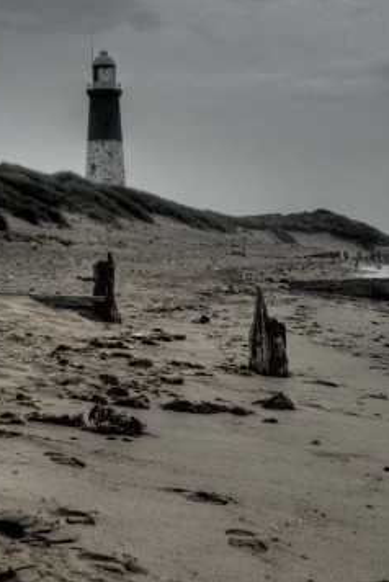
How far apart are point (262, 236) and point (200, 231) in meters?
15.0

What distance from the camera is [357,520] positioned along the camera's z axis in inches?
140

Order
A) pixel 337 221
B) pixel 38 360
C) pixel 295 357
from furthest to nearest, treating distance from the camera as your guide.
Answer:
pixel 337 221 → pixel 295 357 → pixel 38 360

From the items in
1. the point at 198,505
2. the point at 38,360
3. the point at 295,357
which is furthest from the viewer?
the point at 295,357

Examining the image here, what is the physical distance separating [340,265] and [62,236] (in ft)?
33.8

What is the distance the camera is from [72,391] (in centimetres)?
549

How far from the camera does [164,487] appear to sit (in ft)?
12.2

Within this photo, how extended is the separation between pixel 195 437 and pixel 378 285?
450 inches

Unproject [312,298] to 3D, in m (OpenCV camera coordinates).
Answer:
(1.98, 0.12, 15.04)

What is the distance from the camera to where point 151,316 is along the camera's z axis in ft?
33.6

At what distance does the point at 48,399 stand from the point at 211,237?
29884 millimetres

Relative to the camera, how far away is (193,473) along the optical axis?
4028 mm

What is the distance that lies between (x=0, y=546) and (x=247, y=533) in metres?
0.93

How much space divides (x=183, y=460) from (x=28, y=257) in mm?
11797

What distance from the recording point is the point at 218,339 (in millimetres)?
8873

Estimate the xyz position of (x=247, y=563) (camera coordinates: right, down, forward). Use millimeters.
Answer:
(174, 895, 2944)

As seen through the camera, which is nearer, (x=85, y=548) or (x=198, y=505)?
(x=85, y=548)

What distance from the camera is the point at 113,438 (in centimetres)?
445

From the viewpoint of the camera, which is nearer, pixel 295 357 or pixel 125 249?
pixel 295 357

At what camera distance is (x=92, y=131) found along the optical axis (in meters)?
53.4

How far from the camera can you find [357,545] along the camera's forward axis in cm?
324

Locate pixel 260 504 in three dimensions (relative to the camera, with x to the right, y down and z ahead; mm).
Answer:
(270, 871, 3664)

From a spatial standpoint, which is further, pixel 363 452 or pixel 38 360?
pixel 38 360
